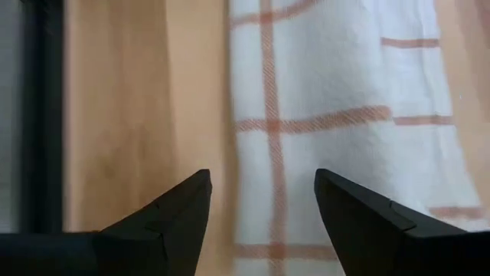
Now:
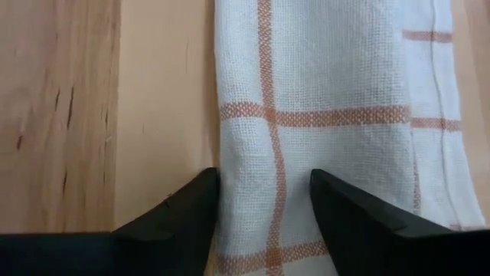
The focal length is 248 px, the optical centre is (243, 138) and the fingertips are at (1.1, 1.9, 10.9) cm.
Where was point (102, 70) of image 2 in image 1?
[162, 113]
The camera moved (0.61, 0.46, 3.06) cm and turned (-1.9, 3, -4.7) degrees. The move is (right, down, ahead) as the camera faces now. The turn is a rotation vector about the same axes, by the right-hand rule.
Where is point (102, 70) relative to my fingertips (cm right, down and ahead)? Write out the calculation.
Same point in image 1: (162, 113)
Lens distortion: small
With the camera's turn undone = (162, 113) rotated by (1.9, -3, 4.7) degrees = (150, 97)
Shift in x = 150 - 102 = 48 px
Pixels from centre = 150 - 243 = -93 px
Depth = (focal length * move right - pixels from centre * move ahead) / shift = (248 * 0.61 - (-93) * 3.06) / 48 = (151.28 - (-284.58)) / 48 = 435.86 / 48 = 9.1 cm
Right of the camera = (x - centre x) * depth / focal length = (102 - 243) * 9.1 / 248 = -5.2 cm
Down from the camera = (y - centre y) * depth / focal length = (70 - 138) * 9.1 / 248 = -2.5 cm
From the fingertips = (right, down, depth) - fingertips = (-5.2, -2.5, 9.1) - (1.1, 1.9, 10.9) = (-6.3, -4.4, -1.8) cm
Between the fingers? no
